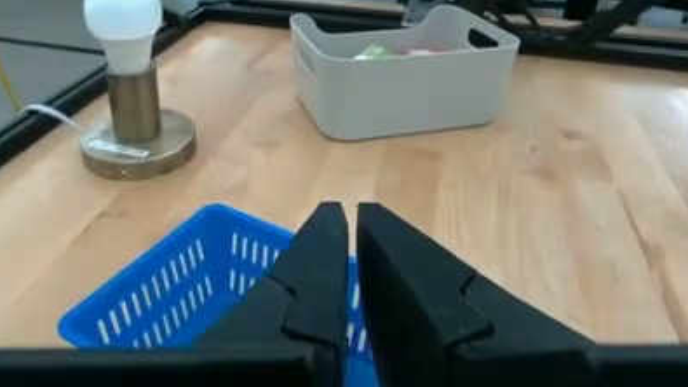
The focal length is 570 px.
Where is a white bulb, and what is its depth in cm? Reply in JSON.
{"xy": [121, 0], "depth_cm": 45.2}
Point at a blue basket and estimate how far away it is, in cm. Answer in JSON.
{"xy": [187, 281], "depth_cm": 33.4}
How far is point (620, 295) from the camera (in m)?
0.375
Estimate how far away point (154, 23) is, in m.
0.472
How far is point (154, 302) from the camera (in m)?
0.311
